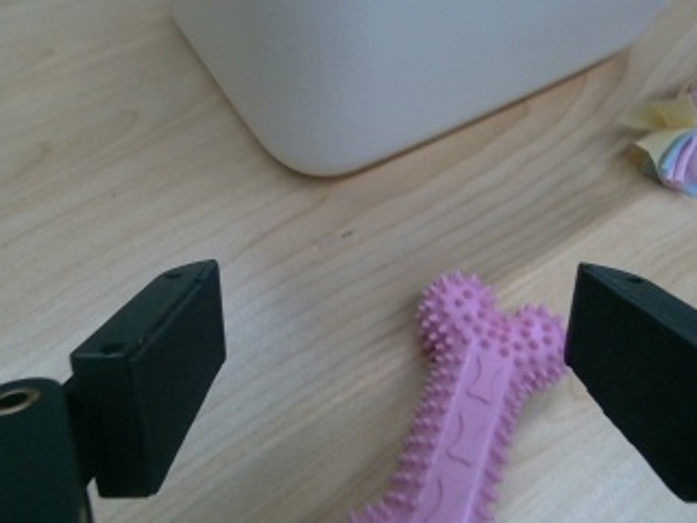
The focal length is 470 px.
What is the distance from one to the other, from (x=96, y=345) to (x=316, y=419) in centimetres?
11.8

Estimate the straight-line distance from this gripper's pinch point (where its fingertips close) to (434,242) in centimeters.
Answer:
10.4

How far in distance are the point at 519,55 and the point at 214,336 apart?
184 millimetres

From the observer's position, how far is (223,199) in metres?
0.213

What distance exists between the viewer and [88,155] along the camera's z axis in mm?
216

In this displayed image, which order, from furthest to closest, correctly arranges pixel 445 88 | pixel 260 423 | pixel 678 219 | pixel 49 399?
pixel 678 219 → pixel 445 88 → pixel 260 423 → pixel 49 399

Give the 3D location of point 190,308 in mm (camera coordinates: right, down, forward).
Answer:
(-28, 8, 85)

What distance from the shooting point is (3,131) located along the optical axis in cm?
21.8

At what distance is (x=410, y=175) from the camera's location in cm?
22.9

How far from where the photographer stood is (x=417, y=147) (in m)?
0.237

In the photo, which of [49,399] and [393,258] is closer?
[49,399]

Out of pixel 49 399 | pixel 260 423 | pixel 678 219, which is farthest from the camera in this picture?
pixel 678 219

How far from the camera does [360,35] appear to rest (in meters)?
0.148

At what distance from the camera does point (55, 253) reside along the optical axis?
193mm

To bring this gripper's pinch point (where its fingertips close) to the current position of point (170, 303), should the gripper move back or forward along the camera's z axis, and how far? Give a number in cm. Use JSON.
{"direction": "back", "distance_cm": 3.3}

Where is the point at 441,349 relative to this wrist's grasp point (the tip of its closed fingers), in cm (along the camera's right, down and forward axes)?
(2.3, 2.4, 5.7)

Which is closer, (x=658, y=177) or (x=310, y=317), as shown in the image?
(x=310, y=317)

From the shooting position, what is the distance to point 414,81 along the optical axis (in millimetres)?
181

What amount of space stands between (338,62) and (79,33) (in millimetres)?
181

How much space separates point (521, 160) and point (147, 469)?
223 millimetres

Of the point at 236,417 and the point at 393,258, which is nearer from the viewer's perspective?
the point at 236,417

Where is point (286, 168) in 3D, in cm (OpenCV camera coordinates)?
(-2.9, -4.4, 22.4)

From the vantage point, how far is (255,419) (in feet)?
0.565

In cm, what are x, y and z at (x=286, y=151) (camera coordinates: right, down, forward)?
(-2.7, -4.7, 20.2)

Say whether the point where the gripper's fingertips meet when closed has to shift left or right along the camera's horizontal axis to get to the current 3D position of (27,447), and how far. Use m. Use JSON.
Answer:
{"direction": "left", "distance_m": 0.048}

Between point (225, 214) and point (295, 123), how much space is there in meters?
0.054

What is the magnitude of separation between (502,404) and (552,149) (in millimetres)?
149
